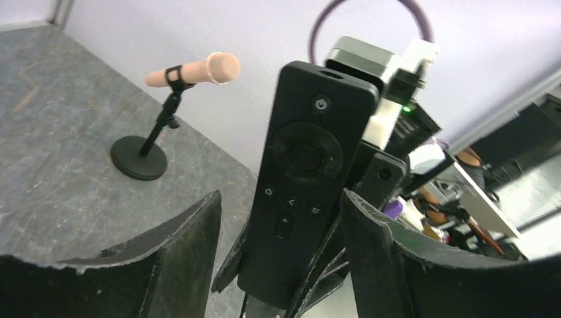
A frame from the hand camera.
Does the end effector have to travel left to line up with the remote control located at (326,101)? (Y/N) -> N.
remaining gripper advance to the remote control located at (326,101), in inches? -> Around 0.4 inches.
